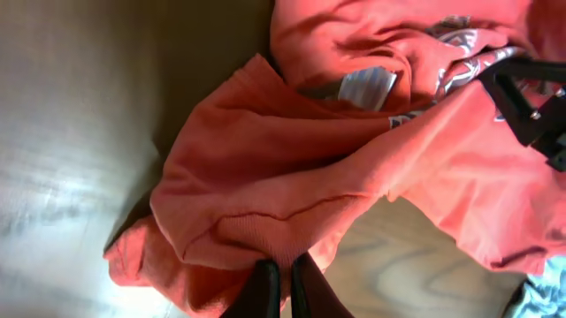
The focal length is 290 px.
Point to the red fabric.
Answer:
[264, 177]

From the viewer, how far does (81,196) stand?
156mm

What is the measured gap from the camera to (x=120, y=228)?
0.168 m

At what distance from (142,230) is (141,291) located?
52 mm

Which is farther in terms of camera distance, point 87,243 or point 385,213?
point 385,213

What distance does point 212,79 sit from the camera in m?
0.173

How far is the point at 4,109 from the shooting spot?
13.3 cm

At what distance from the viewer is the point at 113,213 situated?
0.165 meters

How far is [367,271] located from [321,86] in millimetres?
190

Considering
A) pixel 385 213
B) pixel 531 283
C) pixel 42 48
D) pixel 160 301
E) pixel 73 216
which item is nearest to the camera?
pixel 42 48

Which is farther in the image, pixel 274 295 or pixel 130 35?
pixel 130 35

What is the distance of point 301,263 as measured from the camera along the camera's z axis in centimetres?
8.0

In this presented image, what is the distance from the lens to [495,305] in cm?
44.0

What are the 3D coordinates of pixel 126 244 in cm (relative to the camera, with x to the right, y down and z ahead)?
(-8.8, 4.7, 15.8)

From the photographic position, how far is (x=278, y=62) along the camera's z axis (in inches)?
7.36

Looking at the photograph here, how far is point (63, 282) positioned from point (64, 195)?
0.052m

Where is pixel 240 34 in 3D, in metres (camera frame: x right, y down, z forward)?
(-0.028, -0.076, 0.174)

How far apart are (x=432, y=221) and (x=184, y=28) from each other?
288mm
